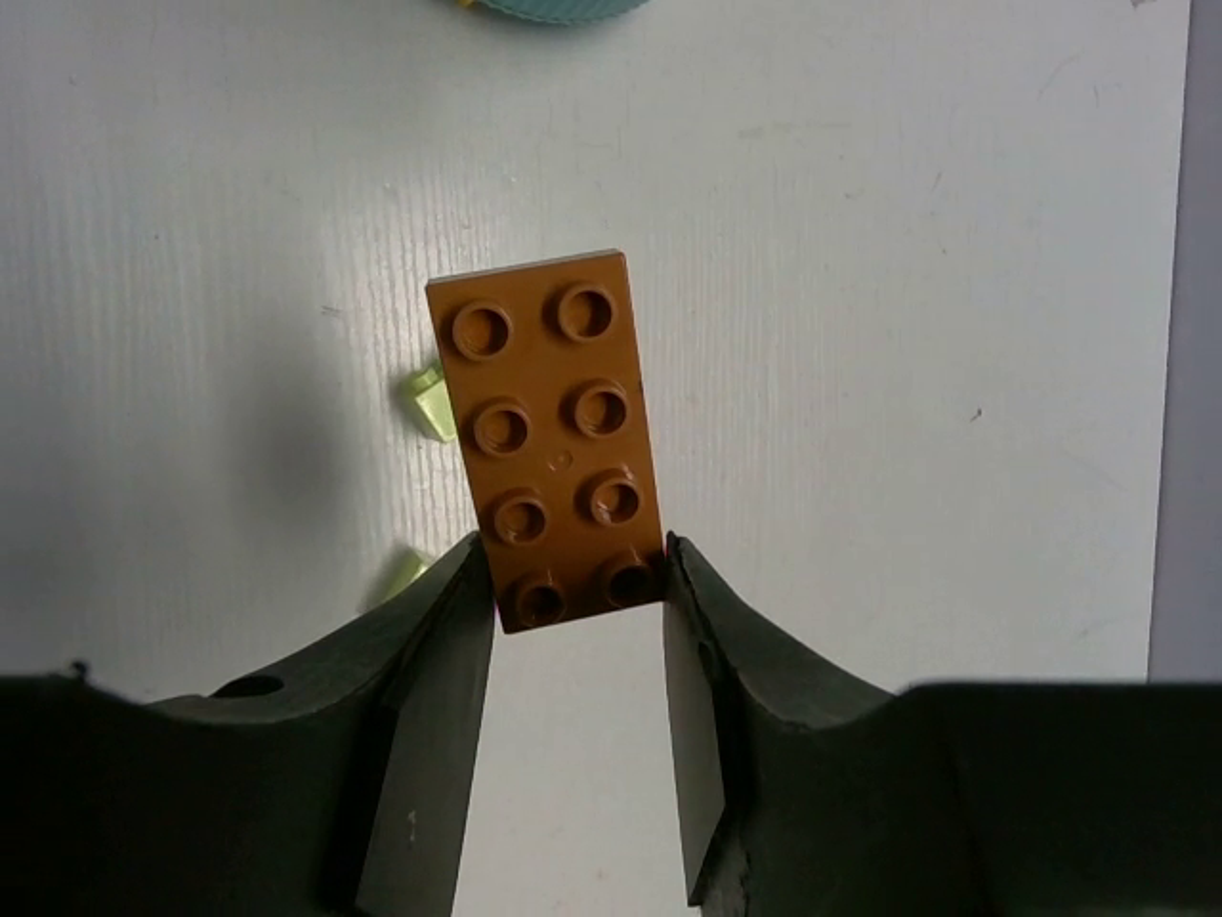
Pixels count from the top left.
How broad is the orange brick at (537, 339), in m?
0.03 m
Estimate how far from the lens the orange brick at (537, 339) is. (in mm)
119 mm
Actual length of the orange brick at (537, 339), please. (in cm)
6 cm
